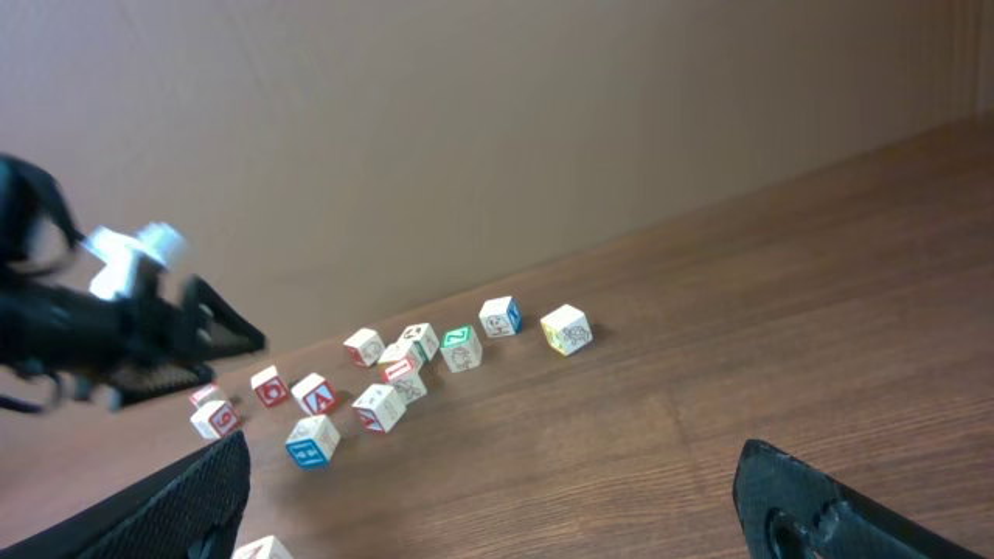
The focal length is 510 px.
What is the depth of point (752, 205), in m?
0.574
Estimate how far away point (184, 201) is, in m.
0.601
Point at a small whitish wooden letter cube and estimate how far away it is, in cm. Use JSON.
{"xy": [564, 323], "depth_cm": 44.4}
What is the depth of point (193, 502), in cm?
7.8
